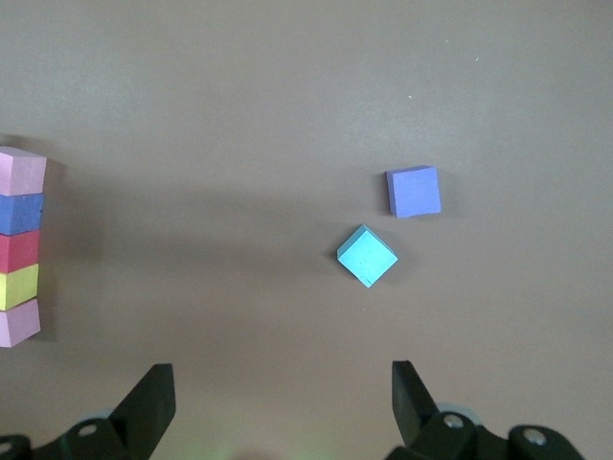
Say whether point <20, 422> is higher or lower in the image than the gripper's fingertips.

Lower.

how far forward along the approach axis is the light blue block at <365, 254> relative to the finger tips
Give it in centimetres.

Approximately 35.3 centimetres.

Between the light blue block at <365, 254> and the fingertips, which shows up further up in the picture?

The light blue block at <365, 254>.

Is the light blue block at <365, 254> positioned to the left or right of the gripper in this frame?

Right.

